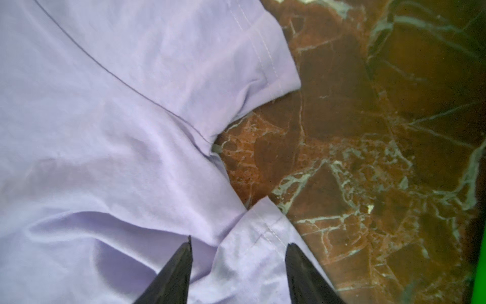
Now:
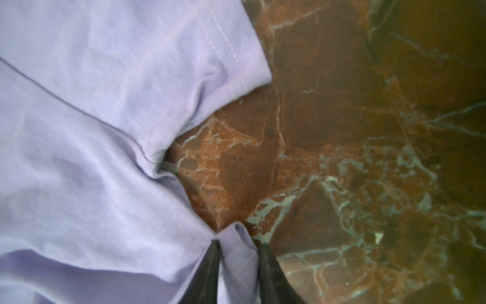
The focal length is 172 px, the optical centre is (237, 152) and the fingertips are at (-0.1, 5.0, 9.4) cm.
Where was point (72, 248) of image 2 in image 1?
[133, 209]
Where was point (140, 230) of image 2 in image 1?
[188, 198]
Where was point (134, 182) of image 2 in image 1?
[191, 158]
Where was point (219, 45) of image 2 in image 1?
[264, 60]
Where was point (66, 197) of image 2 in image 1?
[135, 167]
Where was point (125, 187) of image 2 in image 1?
[183, 162]
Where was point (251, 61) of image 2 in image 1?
[286, 73]
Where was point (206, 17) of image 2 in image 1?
[257, 40]
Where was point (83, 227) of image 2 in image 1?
[142, 194]
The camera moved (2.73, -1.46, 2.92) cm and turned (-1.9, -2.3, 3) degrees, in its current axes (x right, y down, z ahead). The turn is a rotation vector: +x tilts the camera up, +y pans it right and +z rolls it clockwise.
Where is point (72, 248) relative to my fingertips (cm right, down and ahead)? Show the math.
Match in image 1: (133, 209)
Lens distortion: small
With the camera's turn undone = (133, 209) rotated by (1.9, 2.3, -3) degrees = (146, 207)
Disparity in x = 146 - 72 = 74 px
Pixels from centre = 146 - 237 = -91 px
Depth = (focal length * move right - pixels from centre * move ahead) / disparity = (172 * 2.73 - (-91) * 2.92) / 74 = (469.56 - (-265.72)) / 74 = 735.28 / 74 = 9.9 cm
Right of the camera: about -9.7 cm
Down from the camera: about 5.2 cm
Offset = (right, down, depth) - fingertips = (-9.7, 5.2, 9.9) - (-0.1, 5.0, 9.4) = (-9.6, 0.2, 0.5) cm
Between the fingers? no
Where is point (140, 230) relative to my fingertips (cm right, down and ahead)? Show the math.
Match in image 1: (188, 198)
Lens distortion: small
With the camera's turn undone = (188, 198) rotated by (1.9, 2.3, -3) degrees = (198, 194)
Disparity in x = 198 - 140 = 58 px
Pixels from centre = 198 - 237 = -39 px
Depth = (focal length * move right - pixels from centre * move ahead) / disparity = (172 * 2.73 - (-39) * 2.92) / 58 = (469.56 - (-113.88)) / 58 = 583.44 / 58 = 10.1 cm
Right of the camera: about -5.7 cm
Down from the camera: about 4.3 cm
Offset = (right, down, depth) - fingertips = (-5.7, 4.3, 10.1) - (-0.1, 5.0, 9.4) = (-5.6, -0.7, 0.7) cm
Between the fingers? no
